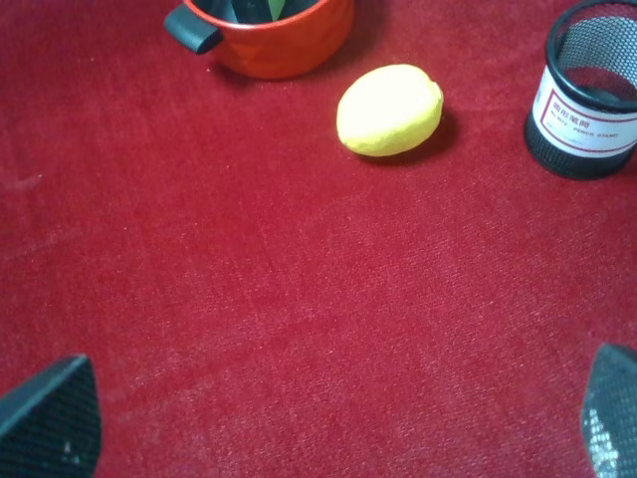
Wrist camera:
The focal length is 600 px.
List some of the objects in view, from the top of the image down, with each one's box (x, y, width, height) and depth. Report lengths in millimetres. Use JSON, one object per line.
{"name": "black mesh pencil holder", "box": [525, 0, 112, 179], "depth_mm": 394}
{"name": "red pot", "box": [164, 0, 190, 79], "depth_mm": 482}
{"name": "yellow lemon", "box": [336, 64, 108, 92], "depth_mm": 436}

